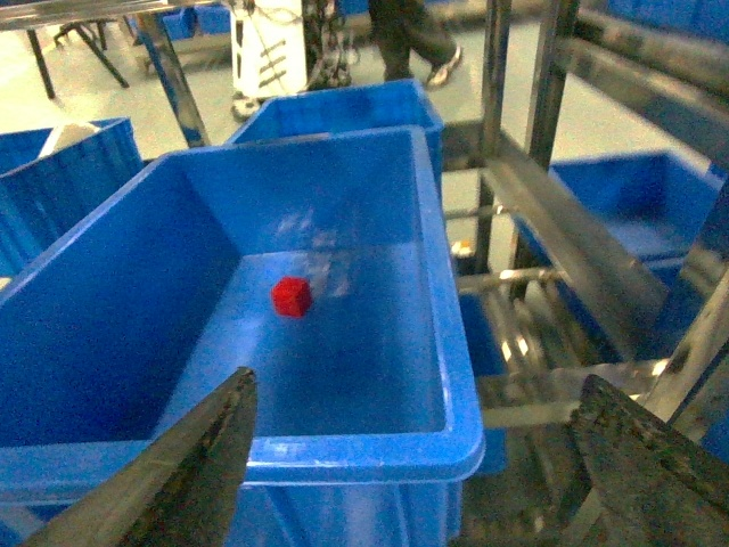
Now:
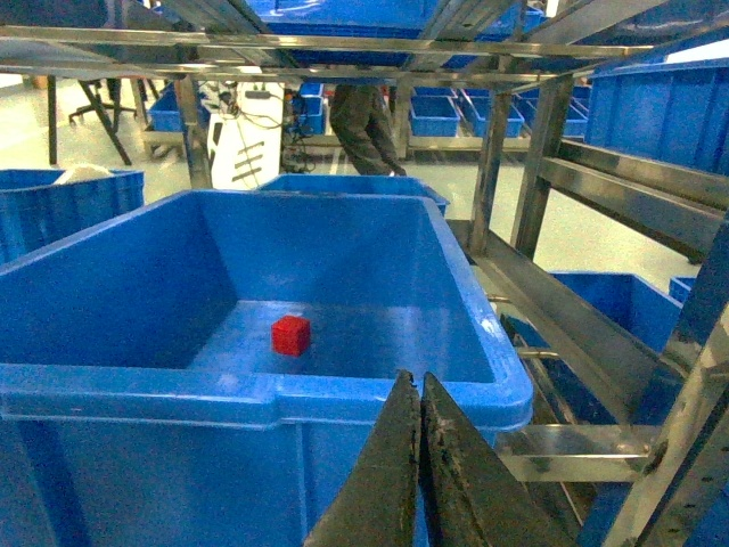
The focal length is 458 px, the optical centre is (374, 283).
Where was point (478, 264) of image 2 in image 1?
[491, 168]
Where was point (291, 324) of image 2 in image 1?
[289, 287]
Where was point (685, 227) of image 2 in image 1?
[706, 135]
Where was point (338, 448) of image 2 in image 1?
[305, 489]
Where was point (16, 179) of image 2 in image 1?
[8, 144]
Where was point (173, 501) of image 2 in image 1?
hidden
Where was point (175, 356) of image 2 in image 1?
[188, 328]
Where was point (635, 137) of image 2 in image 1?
[666, 0]
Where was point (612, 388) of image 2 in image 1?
[619, 316]
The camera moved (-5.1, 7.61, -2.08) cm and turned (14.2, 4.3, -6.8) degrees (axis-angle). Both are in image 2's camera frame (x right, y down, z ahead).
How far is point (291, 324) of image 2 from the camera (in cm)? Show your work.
Same point in image 1: (289, 287)
Lens distortion: small
Without the rotation = (289, 287) rotated by (-14.2, -4.3, 6.8) degrees = (243, 391)
Disparity in y = 391 - 324 = 67 px
Pixels from centre = 391 - 283 = 108 px
Depth = (focal length * move down - pixels from centre * move ahead) / disparity = (458 * 7.61 - 108 * (-2.08)) / 67 = (3485.38 - (-224.64)) / 67 = 3710.02 / 67 = 55.4 cm
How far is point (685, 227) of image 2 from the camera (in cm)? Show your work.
Same point in image 1: (706, 135)
Lens distortion: small
Without the rotation = (706, 135) rotated by (-14.2, -4.3, 6.8) degrees = (653, 292)
Disparity in y = 292 - 227 = 65 px
Pixels from centre = 292 - 283 = 9 px
Depth = (focal length * move down - pixels from centre * move ahead) / disparity = (458 * 7.61 - 9 * (-2.08)) / 65 = (3485.38 - (-18.72)) / 65 = 3504.1 / 65 = 53.9 cm
